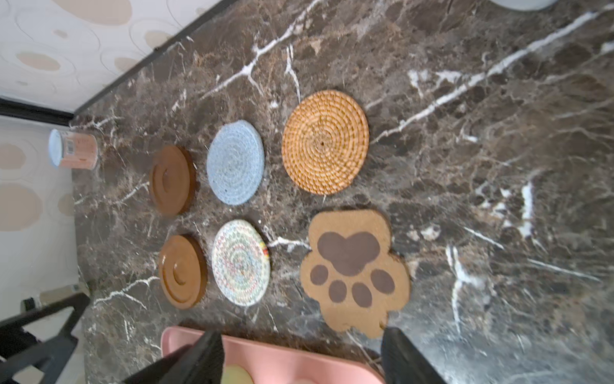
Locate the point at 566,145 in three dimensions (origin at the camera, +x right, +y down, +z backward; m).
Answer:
(0.191, -0.032, -0.194)

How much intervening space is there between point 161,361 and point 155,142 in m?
0.329

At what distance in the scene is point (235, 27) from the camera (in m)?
0.360

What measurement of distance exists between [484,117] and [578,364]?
18.4cm

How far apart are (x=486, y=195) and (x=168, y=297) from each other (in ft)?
1.498

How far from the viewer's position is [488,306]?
0.216 m

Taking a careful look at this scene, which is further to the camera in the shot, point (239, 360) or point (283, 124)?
point (239, 360)

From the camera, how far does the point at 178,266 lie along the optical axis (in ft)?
1.352

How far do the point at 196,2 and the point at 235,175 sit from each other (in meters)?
0.275

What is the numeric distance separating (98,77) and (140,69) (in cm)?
12.5

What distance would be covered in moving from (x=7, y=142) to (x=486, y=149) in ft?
3.079

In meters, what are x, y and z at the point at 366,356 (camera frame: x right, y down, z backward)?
(0.062, 0.160, -0.267)

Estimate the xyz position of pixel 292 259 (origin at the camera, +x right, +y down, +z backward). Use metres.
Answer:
(-0.018, 0.077, -0.313)

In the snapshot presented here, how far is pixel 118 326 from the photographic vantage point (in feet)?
1.718

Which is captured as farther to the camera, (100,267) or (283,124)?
(100,267)

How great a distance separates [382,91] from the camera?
0.260 metres

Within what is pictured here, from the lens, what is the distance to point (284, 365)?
312 millimetres

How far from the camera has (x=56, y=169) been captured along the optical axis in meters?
0.660

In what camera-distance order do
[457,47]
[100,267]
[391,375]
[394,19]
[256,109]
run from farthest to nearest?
1. [100,267]
2. [256,109]
3. [394,19]
4. [457,47]
5. [391,375]

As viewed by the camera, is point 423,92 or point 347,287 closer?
point 423,92

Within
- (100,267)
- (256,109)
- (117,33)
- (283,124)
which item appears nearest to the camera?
(283,124)

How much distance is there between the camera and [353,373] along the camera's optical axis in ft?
0.880

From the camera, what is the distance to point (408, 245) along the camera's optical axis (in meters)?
0.247
